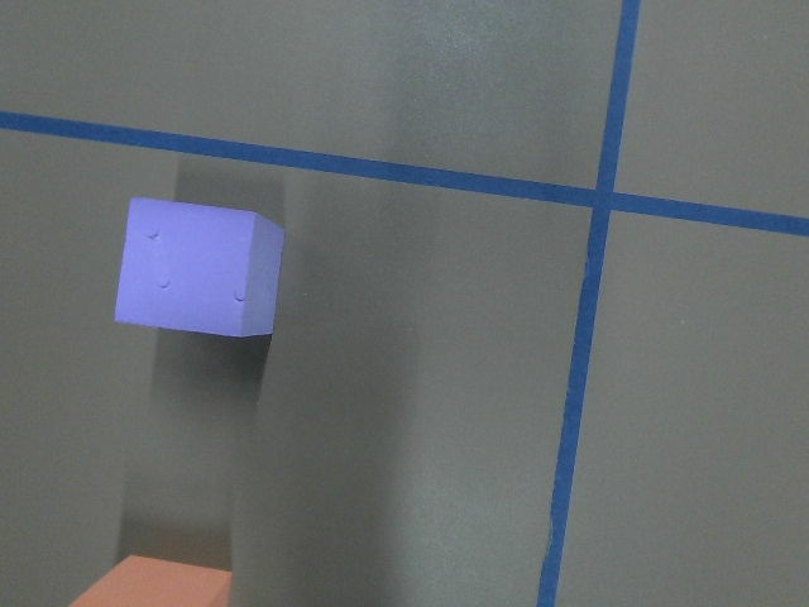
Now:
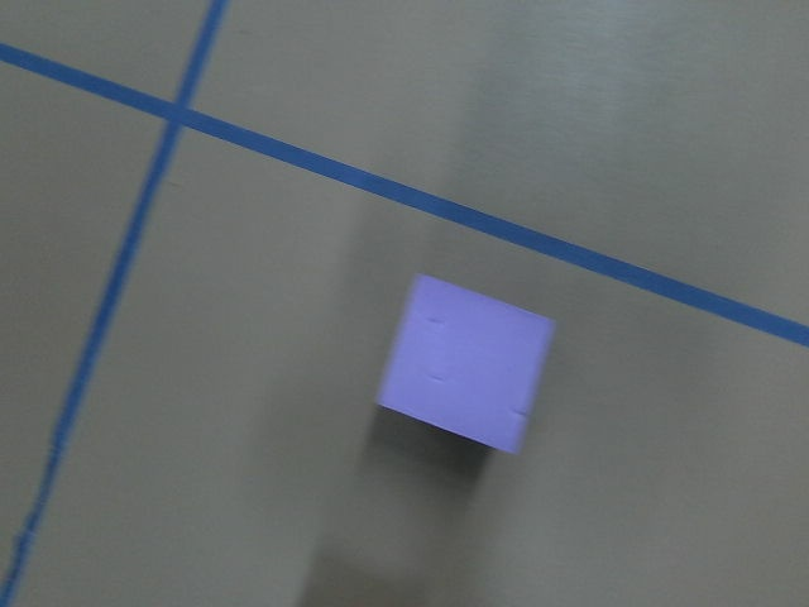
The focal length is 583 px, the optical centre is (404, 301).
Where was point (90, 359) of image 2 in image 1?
out of view
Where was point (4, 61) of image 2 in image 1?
out of view
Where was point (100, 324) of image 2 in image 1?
out of view
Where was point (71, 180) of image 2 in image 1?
out of view
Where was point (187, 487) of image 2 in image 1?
out of view
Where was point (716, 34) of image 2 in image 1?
out of view
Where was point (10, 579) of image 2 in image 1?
out of view
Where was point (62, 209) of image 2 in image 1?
out of view
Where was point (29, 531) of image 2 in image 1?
out of view
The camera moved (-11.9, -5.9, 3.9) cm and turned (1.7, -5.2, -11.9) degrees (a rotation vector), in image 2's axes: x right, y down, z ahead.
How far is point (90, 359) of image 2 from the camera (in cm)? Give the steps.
Match in image 1: out of view, so can't triangulate
Estimated depth ≈ 32.9 cm
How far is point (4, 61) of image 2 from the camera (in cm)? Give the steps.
Match in image 1: out of view, so can't triangulate
Estimated depth ≈ 34.4 cm
